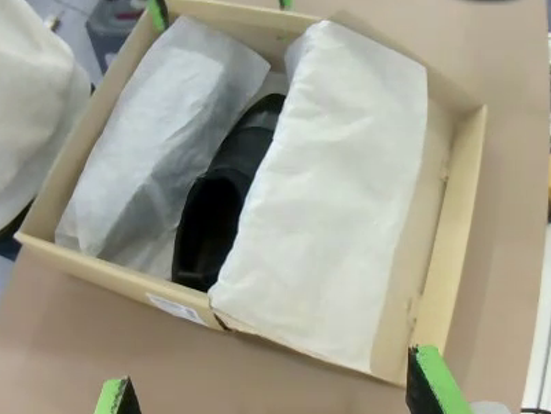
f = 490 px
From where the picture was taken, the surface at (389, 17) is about 658 mm away.
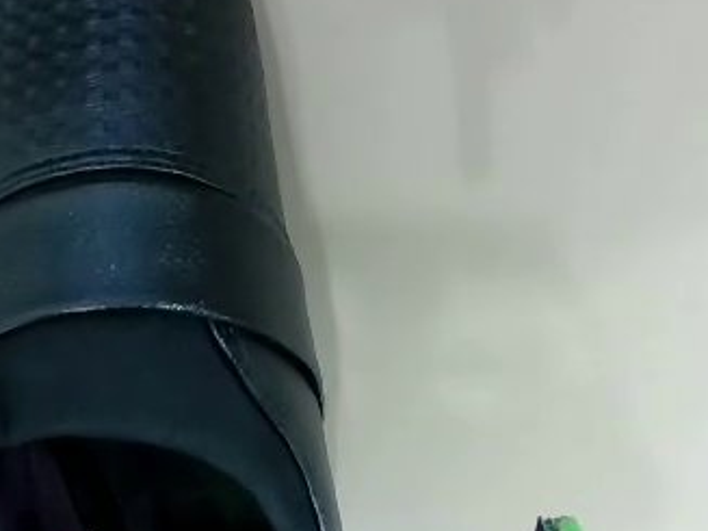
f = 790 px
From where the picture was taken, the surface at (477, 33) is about 175 mm away.
